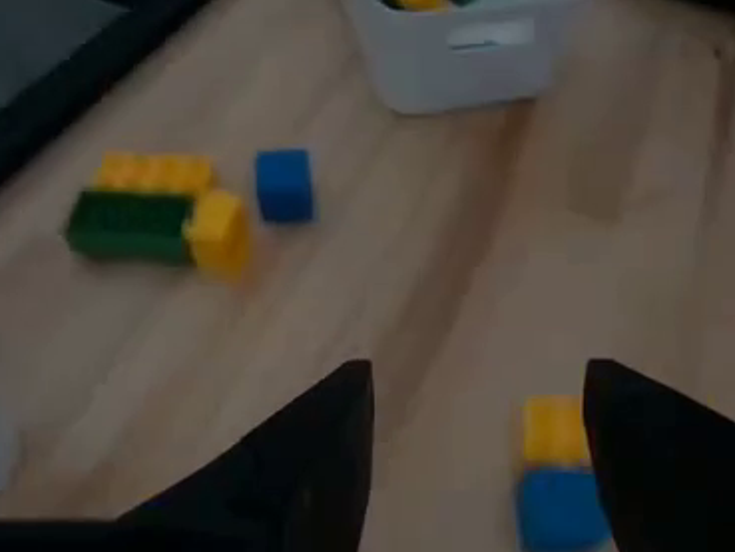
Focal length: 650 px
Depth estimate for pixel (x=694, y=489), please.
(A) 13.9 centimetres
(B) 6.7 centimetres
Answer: (B) 6.7 centimetres
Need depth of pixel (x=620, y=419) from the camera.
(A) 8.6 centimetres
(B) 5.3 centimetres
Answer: (A) 8.6 centimetres
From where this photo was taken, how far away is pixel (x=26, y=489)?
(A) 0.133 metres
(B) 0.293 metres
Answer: (B) 0.293 metres
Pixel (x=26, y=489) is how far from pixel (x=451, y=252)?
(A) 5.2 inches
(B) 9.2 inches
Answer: (B) 9.2 inches
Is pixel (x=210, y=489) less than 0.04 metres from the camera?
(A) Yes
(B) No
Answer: (B) No
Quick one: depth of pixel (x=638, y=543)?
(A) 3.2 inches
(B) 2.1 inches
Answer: (A) 3.2 inches
